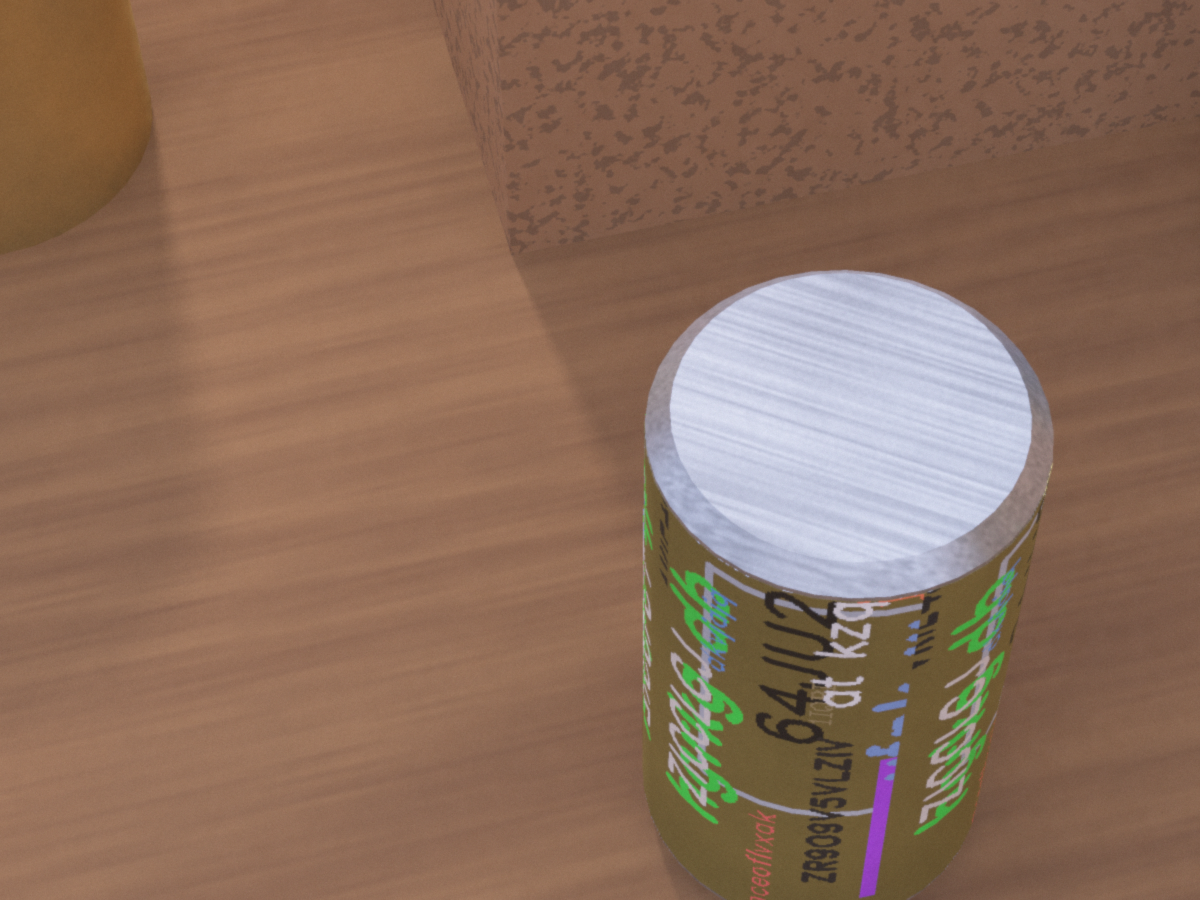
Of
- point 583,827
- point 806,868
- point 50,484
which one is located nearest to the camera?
point 806,868

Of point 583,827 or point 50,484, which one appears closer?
point 583,827

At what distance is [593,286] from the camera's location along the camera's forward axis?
59.3cm

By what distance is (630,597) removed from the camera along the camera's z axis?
54.4cm

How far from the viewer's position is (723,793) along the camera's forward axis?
0.47 m

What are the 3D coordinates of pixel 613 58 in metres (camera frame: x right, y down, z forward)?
(0.003, -0.083, 0.556)

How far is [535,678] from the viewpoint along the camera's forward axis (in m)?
0.53

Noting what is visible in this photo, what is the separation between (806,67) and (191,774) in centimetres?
20.3

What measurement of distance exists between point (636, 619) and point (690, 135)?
11.4 centimetres

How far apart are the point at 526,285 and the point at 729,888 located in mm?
162

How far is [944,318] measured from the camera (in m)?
0.43

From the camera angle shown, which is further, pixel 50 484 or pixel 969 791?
pixel 50 484

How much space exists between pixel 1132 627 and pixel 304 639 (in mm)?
171

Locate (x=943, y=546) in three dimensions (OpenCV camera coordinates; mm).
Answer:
(53, 15, 404)

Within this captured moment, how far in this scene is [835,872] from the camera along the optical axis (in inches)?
18.82

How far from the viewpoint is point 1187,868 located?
0.51 metres

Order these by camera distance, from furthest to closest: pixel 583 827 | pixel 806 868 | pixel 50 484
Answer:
pixel 50 484, pixel 583 827, pixel 806 868

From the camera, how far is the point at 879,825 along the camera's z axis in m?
0.47

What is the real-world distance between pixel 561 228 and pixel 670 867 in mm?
160

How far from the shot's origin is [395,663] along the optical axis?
535mm

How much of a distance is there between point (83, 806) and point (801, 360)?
184 millimetres

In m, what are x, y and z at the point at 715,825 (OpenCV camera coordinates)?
(0.021, 0.069, 0.478)
